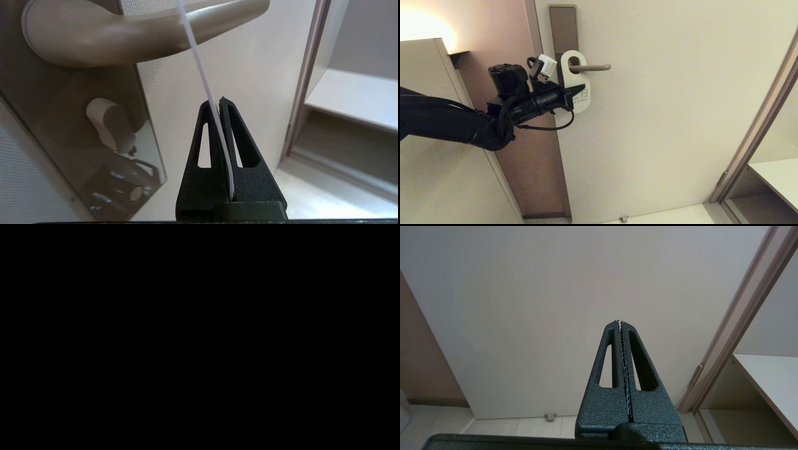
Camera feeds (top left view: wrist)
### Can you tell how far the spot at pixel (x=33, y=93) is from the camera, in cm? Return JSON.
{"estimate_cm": 12.8}

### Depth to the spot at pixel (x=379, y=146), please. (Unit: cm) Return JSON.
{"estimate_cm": 119.7}

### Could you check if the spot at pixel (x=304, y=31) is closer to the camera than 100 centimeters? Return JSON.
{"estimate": true}

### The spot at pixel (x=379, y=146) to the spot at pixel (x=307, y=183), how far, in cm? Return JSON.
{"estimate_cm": 51.5}

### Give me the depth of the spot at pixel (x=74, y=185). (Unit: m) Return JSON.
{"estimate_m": 0.176}

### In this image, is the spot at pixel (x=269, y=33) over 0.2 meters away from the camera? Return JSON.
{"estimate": true}

